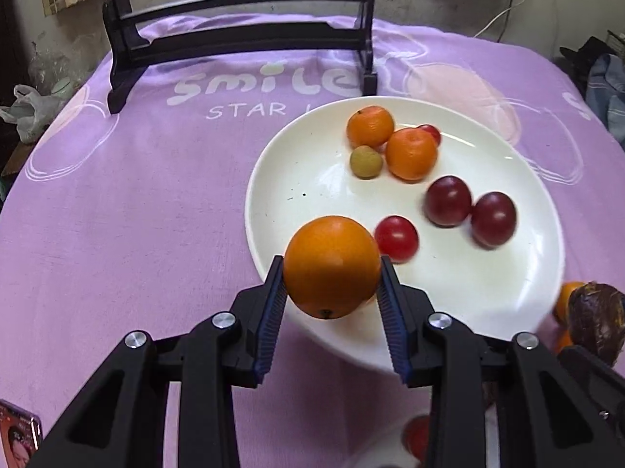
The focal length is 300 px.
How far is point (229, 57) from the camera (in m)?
0.376
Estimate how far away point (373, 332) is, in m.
0.171
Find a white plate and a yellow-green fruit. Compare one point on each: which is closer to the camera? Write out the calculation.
White plate: at (503, 291), depth ≈ 19.1 cm
Yellow-green fruit: at (365, 162), depth ≈ 24.3 cm
Comparison: 19.1 < 24.3
Closer to the camera: white plate
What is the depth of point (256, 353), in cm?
7.0
